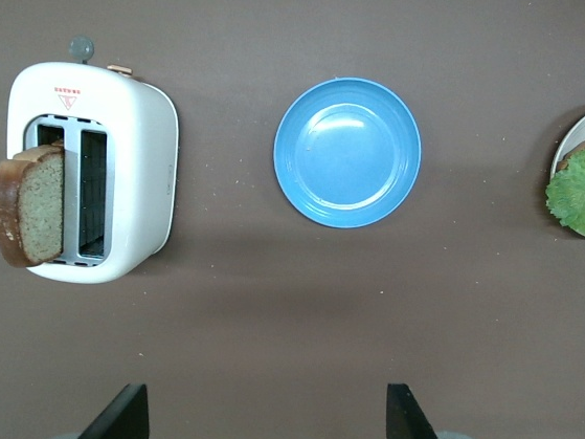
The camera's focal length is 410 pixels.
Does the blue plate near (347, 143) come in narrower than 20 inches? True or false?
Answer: true
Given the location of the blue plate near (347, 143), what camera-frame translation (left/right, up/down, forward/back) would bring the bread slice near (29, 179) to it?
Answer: 11.9 inches right, 3.2 inches up and 8.2 inches forward
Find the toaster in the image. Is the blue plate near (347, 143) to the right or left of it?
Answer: right
